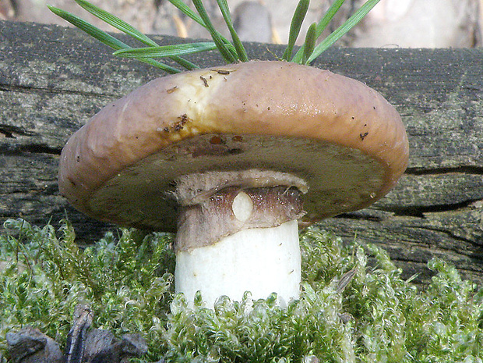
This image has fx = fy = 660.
dist the white stem @ 243,265 to the brown mushroom cap @ 234,141, in centimeters? Number only. Answer: 3.6
Need to know how long the brown mushroom cap is before moving on. (in centimeters) Number only. Answer: 7.7
please estimate depth for the mushroom stem @ 238,236
(in centimeters) Number only. Answer: 16.9
